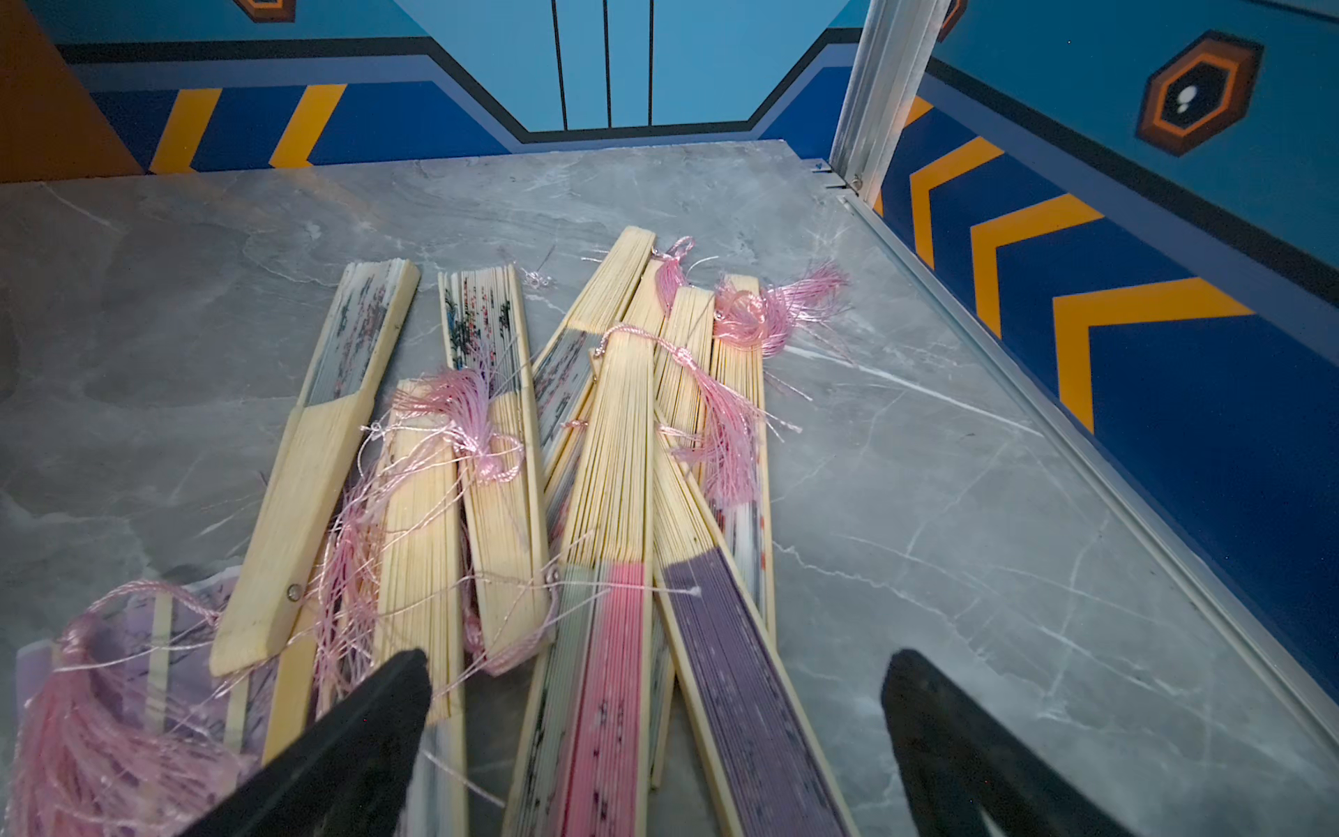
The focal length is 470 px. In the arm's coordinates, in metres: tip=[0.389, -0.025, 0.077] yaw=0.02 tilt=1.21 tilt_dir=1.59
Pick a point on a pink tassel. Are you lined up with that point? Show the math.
Pink tassel: at (760, 321)
Spot straight below the gripper: (657, 723)
Offset right in the image ≈ 0.051 m
Offset up in the image ≈ 0.173 m
Image right, in the arm's axes = (cos(yaw), sin(yaw)) = (cos(0.02), sin(0.02)) = (1.000, 0.020)
Image up, in the arm's axes = (-sin(yaw), cos(yaw)) = (-0.020, 1.000)
Move = offset right · image right + offset up · image up = 0.051 · (1.000, 0.020) + 0.173 · (-0.020, 1.000) = (0.048, 0.174) m
Target = tip + move = (0.389, -0.025) + (0.048, 0.174) = (0.437, 0.149) m
Distance to move = √(0.048² + 0.174²) = 0.180 m
Lined up (within 0.02 m)? 0.180 ≥ 0.02, so no
